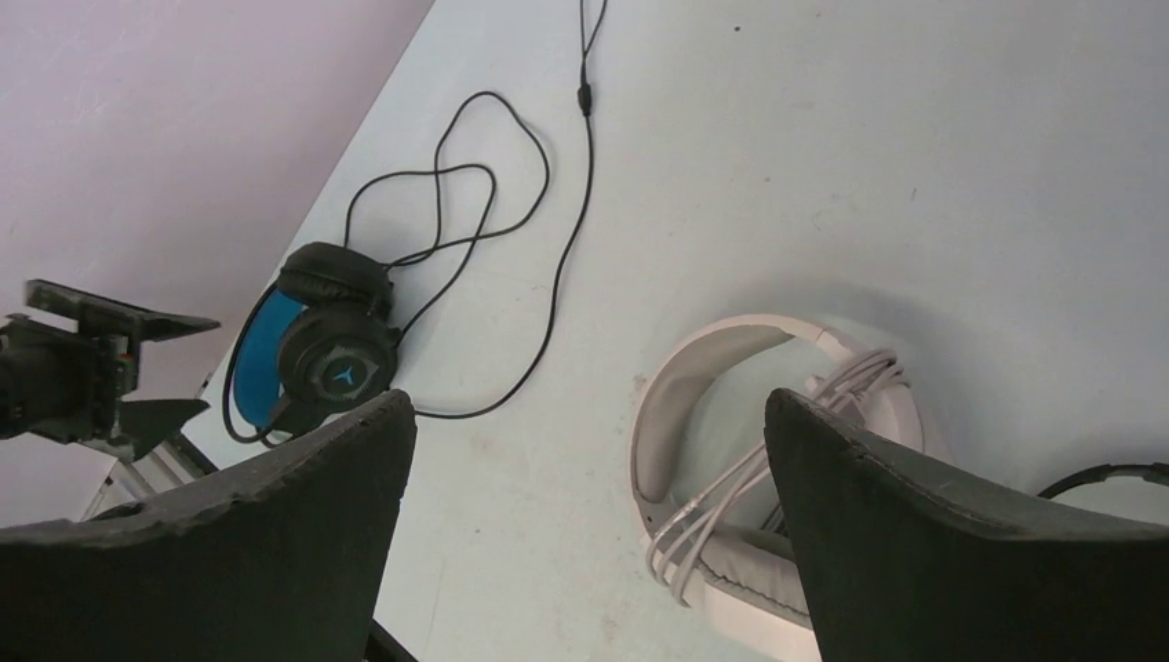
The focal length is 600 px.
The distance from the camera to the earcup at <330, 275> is 52.2 centimetres.
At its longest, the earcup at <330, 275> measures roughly 8.9 centimetres.
